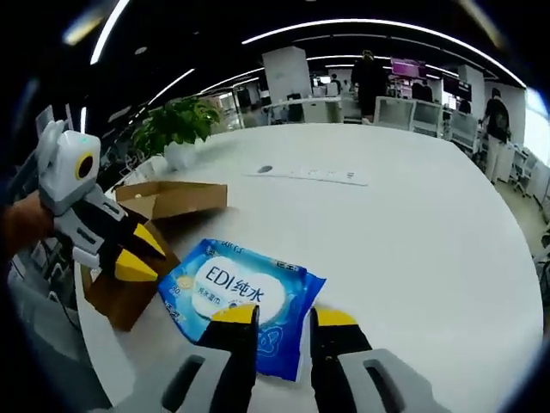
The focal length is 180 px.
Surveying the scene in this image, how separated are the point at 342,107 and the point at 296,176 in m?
2.75

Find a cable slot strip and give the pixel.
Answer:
(314, 176)

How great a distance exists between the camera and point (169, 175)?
644mm

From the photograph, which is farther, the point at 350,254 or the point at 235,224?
the point at 235,224

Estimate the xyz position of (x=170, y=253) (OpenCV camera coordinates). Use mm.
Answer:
(-169, 48, 232)

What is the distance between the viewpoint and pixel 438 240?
0.634 ft

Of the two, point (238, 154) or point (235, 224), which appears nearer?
point (235, 224)

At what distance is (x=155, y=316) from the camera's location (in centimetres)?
18.0

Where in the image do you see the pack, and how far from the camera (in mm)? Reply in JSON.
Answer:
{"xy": [240, 298], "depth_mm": 160}

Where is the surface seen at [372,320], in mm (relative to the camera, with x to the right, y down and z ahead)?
(89, 99, 147)

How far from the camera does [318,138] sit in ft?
2.02

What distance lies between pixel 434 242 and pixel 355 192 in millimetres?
169

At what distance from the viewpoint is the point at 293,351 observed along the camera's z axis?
4.50 inches

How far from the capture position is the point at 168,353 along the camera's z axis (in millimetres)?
139

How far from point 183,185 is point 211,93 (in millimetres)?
6397

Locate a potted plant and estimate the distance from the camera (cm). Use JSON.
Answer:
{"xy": [176, 129], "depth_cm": 52.4}

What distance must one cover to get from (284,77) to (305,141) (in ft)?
17.51

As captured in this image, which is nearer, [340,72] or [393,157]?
[393,157]

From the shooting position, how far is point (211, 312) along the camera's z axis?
0.498 ft

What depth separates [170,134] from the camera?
0.52 m
